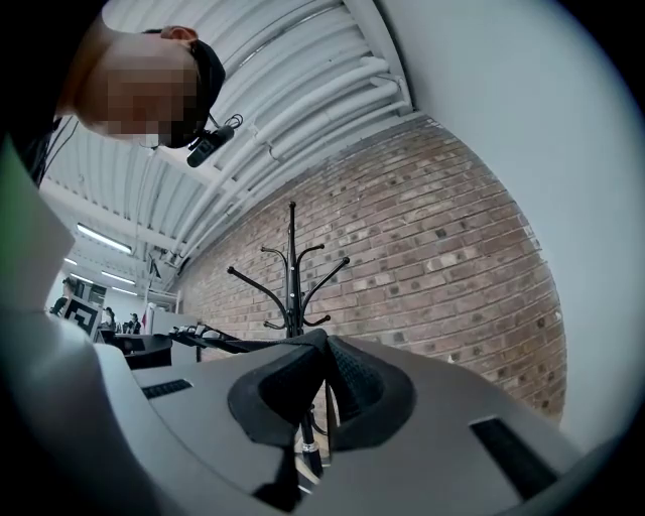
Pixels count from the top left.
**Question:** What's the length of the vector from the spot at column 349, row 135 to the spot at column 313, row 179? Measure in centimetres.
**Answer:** 49.7 cm or so.

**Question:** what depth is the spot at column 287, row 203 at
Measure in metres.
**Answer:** Maybe 1.143 m.

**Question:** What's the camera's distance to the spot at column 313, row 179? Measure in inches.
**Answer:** Roughly 42.4 in.

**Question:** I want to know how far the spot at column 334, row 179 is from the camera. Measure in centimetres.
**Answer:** Estimated at 95.8 cm.

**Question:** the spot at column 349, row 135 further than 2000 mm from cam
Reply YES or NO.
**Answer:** NO.

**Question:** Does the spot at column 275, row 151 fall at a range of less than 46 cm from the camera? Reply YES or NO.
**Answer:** NO.

